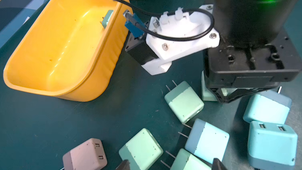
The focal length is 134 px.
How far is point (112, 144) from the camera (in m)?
0.201
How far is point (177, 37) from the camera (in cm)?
9.7
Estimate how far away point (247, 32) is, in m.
0.097
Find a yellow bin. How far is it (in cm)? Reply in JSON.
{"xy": [97, 79], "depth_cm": 20.1}
